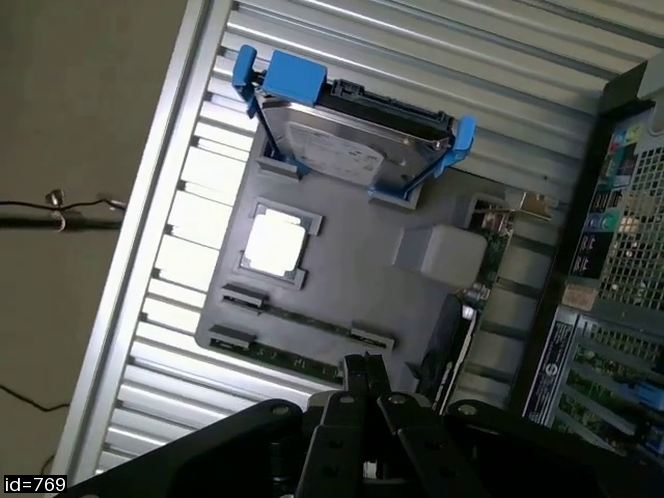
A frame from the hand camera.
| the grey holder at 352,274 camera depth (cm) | 34.5 |
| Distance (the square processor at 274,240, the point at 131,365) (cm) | 17.1 |
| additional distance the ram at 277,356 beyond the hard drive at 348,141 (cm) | 11.2 |
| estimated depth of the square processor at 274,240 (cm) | 33.1 |
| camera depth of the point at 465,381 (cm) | 35.4 |
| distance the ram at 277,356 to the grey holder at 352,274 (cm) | 9.2 |
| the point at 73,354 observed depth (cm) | 118.2 |
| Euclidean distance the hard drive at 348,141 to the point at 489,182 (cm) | 17.7 |
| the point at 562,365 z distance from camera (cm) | 33.8 |
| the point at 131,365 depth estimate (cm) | 35.5 |
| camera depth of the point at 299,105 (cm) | 19.7 |
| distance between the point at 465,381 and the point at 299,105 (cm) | 27.5 |
